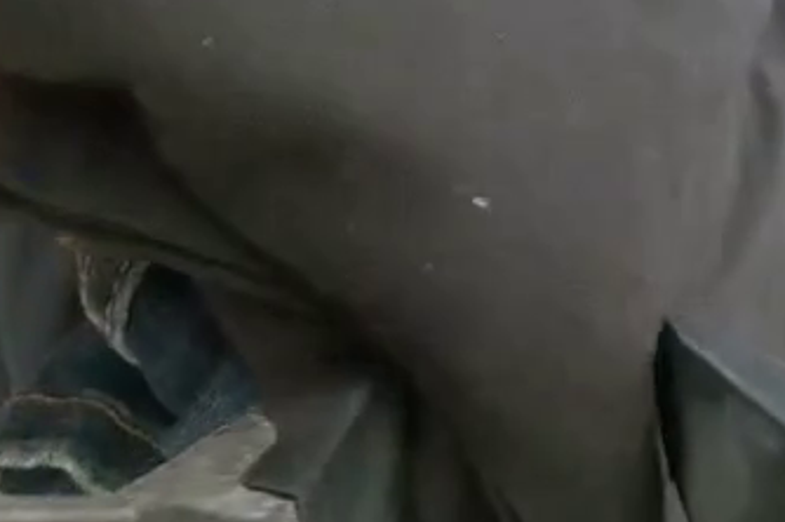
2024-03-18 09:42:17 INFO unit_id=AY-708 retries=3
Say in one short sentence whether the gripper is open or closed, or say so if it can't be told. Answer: It isn't clear from this photo whether the gripper is open or closed.
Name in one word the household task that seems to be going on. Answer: Laundry
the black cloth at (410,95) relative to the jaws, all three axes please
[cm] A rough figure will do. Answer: 2 to the left; 4 up; 1 back
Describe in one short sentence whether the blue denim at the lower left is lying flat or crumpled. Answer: The blue denim is crumpled.
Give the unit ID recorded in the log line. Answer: AY-708
